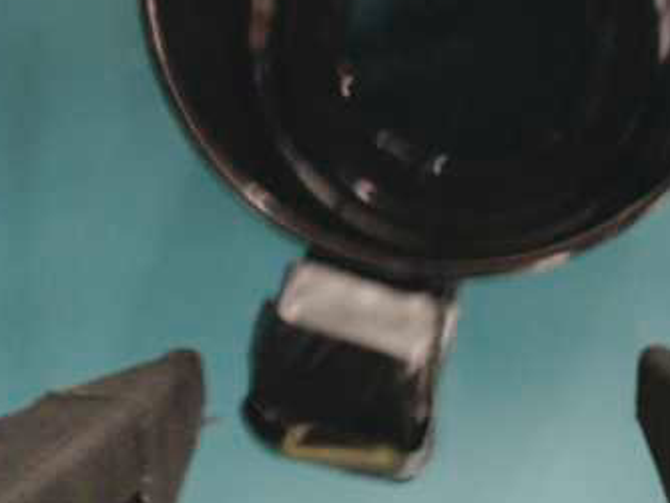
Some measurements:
<question>Which one's further back, the surface at 199,99 or the surface at 540,285? Tell me briefly.</question>
<answer>The surface at 540,285 is deeper.</answer>
<question>The surface at 199,99 from the surface at 25,129, distance? Tell me briefly.</question>
<answer>I get 6.5 cm.</answer>
<question>Report the point-to-point distance between the surface at 81,203 and the surface at 540,285. Tell me briefly.</question>
<answer>About 7.4 cm apart.</answer>
<question>Which of these is closer to the viewer: the surface at 81,203 or the surface at 245,127? Tell me briefly.</question>
<answer>The surface at 245,127 is closest.</answer>
<question>Depth of the surface at 229,241 from the viewer? Tell me briefly.</question>
<answer>Roughly 20.4 cm from the viewpoint.</answer>
